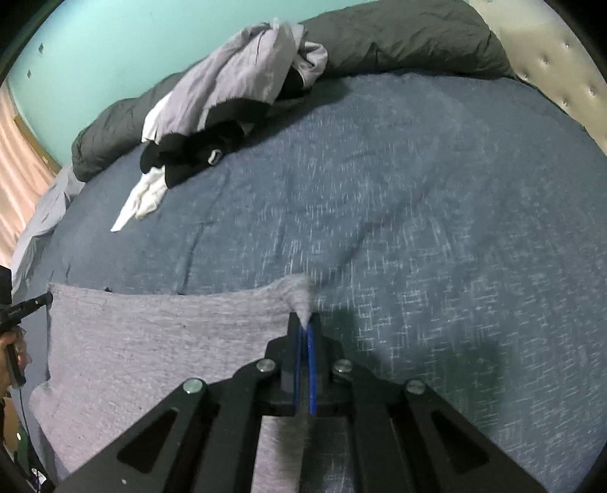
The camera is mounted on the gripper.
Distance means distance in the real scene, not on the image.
The vector from the spot at pixel (354, 234) to the spot at pixel (429, 181) has a length of 10.4 cm.
The vector from the spot at pixel (162, 310) to the spot at pixel (184, 325) has a length of 3.7 cm.
The vector from the spot at pixel (247, 387) to the spot at pixel (394, 314) has a length of 11.3 cm.
The spot at pixel (394, 314) lies at roughly 14.9 cm from the camera.
The spot at pixel (354, 234) appears at a camera distance of 19.3 cm.
